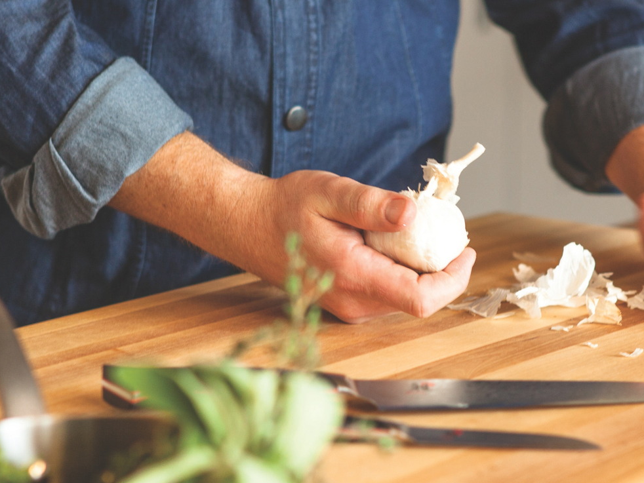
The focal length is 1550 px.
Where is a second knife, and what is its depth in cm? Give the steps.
Pixel: (456, 437)
Opposite edges: (342, 429), (600, 447)
Apparent span = sqrt((600 - 342)**2 + (447 - 429)**2) = 259 px
Real span ~ 12.6 cm
Distance from the camera = focal length * real span / apparent span = 1550 * 12.6 / 259 = 75.4 cm
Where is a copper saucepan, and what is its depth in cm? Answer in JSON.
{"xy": [12, 367], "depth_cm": 66.8}
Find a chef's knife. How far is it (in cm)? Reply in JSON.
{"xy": [511, 394], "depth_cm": 83.1}
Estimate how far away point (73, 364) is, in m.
0.921
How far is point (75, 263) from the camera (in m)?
1.185
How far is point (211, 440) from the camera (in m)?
0.549
